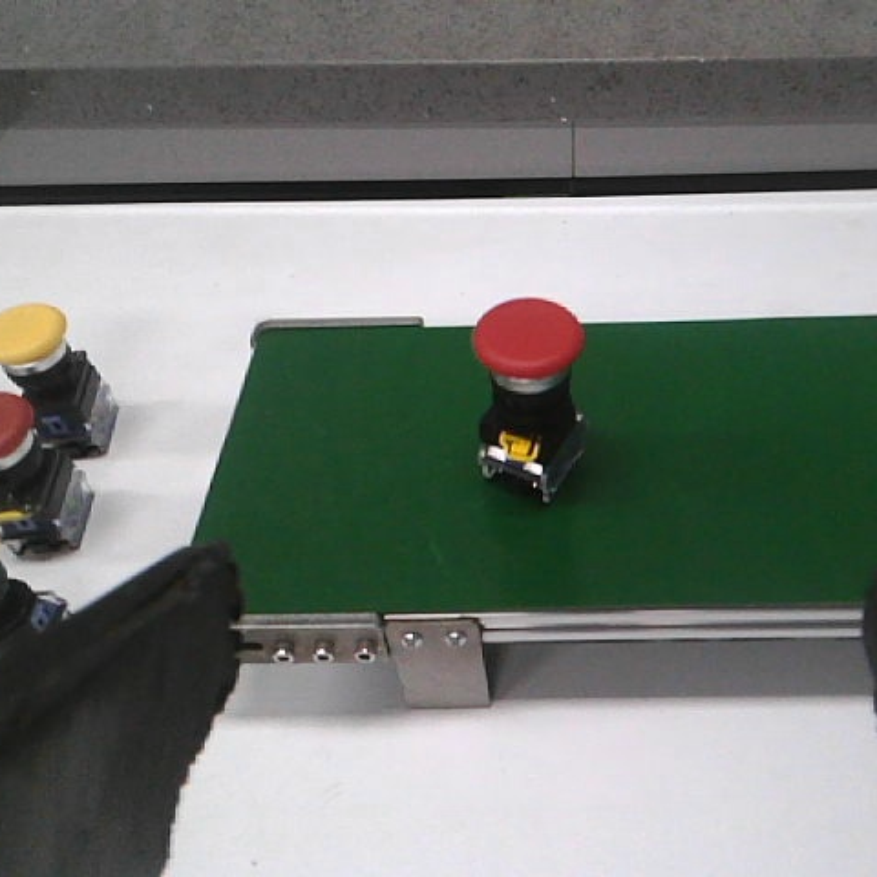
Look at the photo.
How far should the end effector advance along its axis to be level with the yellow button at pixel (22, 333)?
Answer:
around 12 in
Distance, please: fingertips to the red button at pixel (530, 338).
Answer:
around 8 in
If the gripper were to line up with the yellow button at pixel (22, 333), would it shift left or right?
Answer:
left
